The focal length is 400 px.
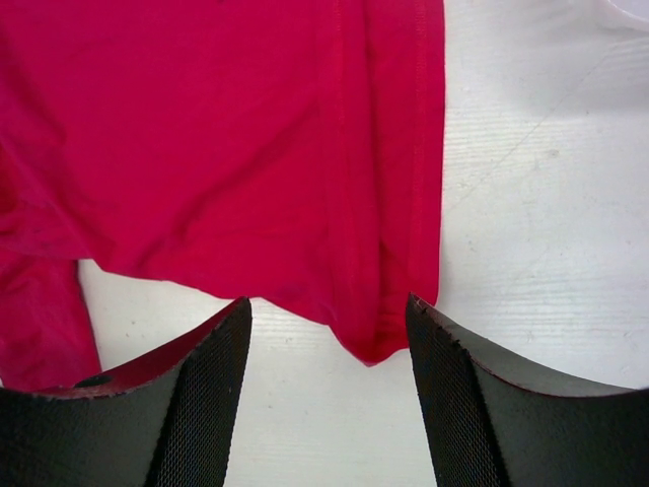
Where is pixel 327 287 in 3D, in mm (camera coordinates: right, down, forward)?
(-4, 28, 298)

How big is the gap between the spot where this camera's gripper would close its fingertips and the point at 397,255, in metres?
0.154

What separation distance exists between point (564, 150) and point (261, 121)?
219 millimetres

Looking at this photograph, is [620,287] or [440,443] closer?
[440,443]

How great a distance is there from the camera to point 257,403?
0.347m

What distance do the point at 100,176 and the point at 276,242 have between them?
17.7 cm

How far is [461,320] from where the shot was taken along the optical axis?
11.61 inches

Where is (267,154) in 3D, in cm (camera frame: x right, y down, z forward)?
(-5.2, -7.5, 31.4)

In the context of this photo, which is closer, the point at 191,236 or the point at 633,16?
the point at 633,16

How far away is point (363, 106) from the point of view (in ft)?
0.950

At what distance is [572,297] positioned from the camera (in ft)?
0.899

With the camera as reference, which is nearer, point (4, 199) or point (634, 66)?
point (634, 66)

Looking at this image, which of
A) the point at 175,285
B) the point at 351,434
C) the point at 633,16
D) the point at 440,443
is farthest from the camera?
the point at 175,285

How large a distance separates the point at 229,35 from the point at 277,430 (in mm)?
330

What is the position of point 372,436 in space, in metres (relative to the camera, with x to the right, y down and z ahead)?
(0.033, 0.152, 0.323)

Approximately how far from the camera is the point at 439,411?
0.353ft

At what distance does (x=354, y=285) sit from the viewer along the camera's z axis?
29.6cm

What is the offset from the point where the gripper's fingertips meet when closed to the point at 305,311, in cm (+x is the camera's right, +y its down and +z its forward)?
(-2.0, 3.1, 16.6)

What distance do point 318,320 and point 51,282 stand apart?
27.4 cm

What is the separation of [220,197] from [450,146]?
0.604 ft

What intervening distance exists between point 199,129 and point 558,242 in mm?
286

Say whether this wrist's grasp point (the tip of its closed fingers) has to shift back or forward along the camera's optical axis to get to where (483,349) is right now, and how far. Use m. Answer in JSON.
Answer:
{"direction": "back", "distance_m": 0.056}

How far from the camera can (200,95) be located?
324 millimetres

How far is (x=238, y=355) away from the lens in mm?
131

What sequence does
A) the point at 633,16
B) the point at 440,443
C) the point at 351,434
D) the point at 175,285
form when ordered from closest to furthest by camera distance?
the point at 440,443, the point at 633,16, the point at 351,434, the point at 175,285

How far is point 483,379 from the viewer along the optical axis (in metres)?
0.077

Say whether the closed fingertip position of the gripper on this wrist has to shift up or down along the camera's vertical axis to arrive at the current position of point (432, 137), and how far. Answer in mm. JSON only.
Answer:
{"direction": "up", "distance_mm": 98}
